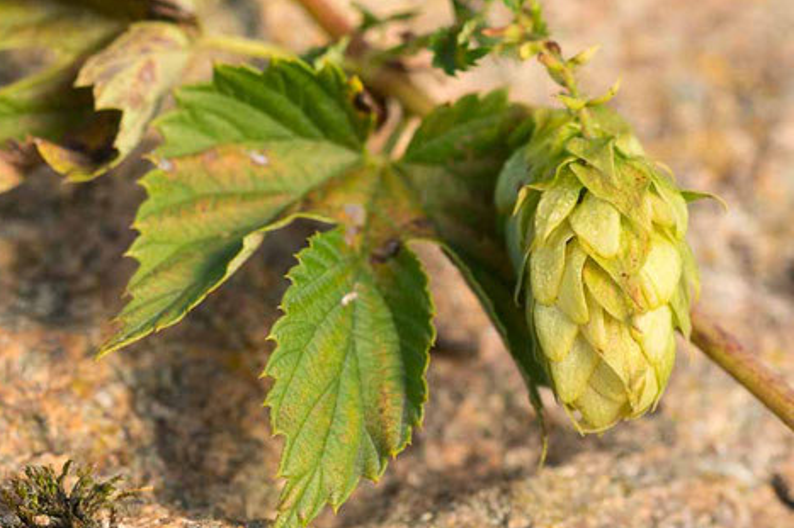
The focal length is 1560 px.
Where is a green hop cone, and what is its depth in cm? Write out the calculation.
Position in the image: (599, 264)
Edge pixels: (568, 114), (626, 416)
Size in the image = √((626 − 568)² + (416 − 114)²) = 308 px
Real size ≈ 3.7 cm
Depth = focal length × real size / size in the image = 1560 × 3.7 / 308 = 18.7 cm
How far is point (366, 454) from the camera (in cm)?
19.0
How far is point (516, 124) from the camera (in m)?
0.21
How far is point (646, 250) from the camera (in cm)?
18.4
